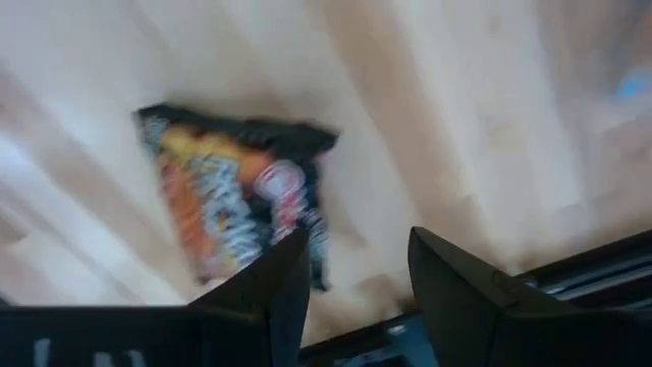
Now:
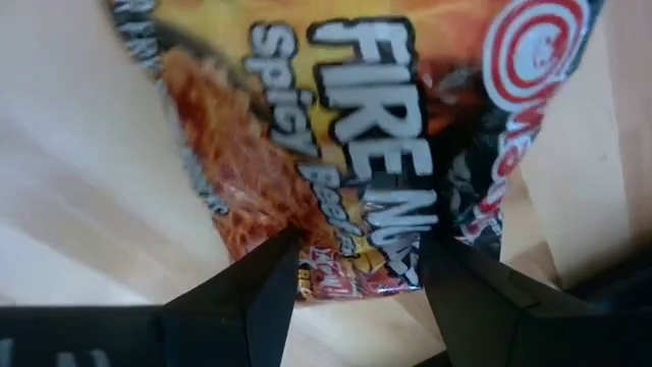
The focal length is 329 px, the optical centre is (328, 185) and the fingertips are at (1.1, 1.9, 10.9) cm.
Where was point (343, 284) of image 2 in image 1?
[226, 271]
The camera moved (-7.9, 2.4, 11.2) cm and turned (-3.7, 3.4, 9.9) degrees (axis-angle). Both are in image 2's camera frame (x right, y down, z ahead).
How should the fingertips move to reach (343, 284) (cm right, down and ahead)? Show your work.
Same point in image 1: (226, 271)
Lens distortion: small
With the camera's turn undone = (226, 271) rotated by (3.7, -3.4, -9.9) degrees = (221, 268)
Shift in x = 221 - 343 = -122 px
Pixels from centre = 221 - 328 = -107 px
Depth = (focal length * move right - pixels from centre * move ahead) / shift = (329 * (-7.9) - (-107) * 11.2) / (-122) = (-2599.1 - (-1198.4)) / (-122) = -1400.7 / (-122) = 11.5 cm
Right of the camera = (x - centre x) * depth / focal length = (343 - 328) * 11.5 / 329 = 0.5 cm
Down from the camera = (y - centre y) * depth / focal length = (284 - 185) * 11.5 / 329 = 3.5 cm
From the fingertips = (right, down, depth) - fingertips = (0.5, 3.5, 11.5) - (1.1, 1.9, 10.9) = (-0.6, 1.6, 0.6) cm
Between the fingers? maybe
